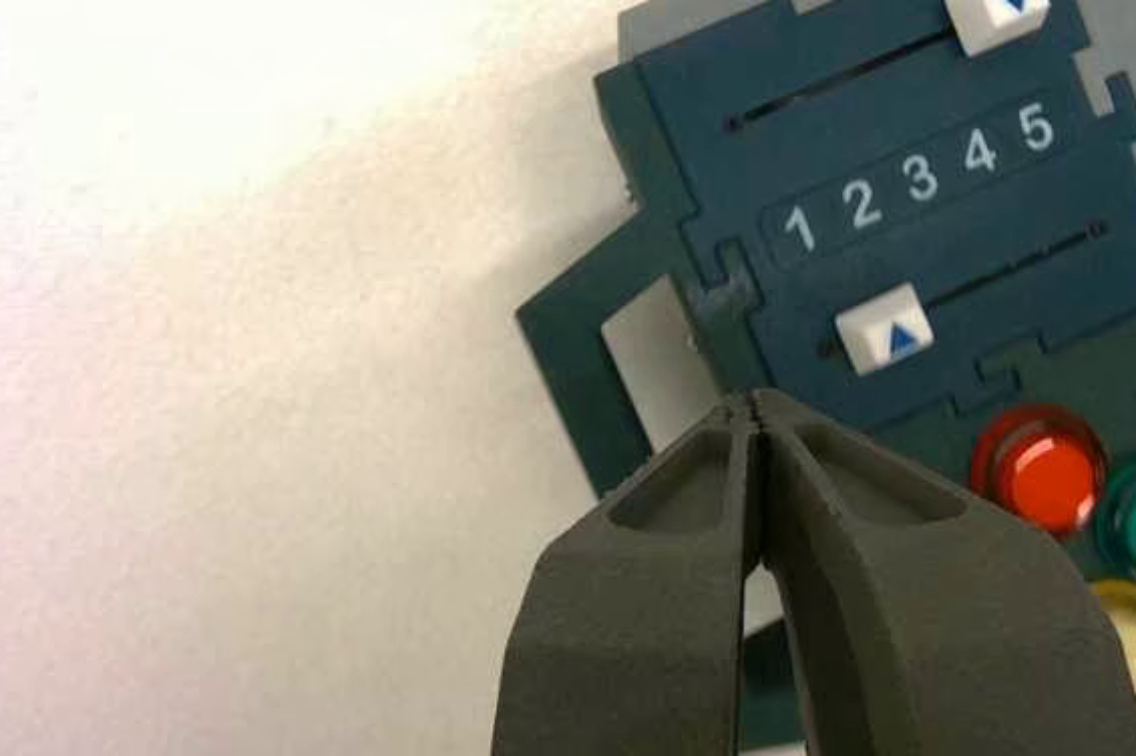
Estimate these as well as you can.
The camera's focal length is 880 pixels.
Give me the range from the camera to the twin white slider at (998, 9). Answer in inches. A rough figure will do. About 7 in
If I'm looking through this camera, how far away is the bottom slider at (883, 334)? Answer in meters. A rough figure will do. About 0.19 m
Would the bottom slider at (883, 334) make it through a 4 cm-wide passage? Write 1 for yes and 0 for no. 1
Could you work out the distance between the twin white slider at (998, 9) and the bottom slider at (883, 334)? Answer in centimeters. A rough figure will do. About 7 cm
